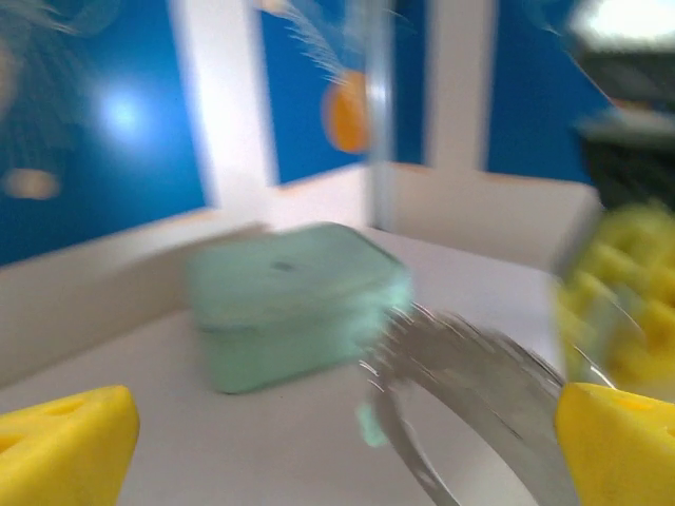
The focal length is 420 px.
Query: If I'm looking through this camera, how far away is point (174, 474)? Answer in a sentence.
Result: The depth is 35.6 centimetres.
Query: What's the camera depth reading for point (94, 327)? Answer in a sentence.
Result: It's roughly 57.6 centimetres from the lens.
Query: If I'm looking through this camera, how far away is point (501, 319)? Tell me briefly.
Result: Estimated at 54.2 centimetres.
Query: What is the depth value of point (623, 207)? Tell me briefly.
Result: Roughly 14.0 centimetres from the viewpoint.
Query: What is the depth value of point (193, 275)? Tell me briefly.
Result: About 51.0 centimetres.
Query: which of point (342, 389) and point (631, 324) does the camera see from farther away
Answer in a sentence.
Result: That would be point (342, 389).
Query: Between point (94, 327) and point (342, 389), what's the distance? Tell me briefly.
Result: Just about 37.3 centimetres.
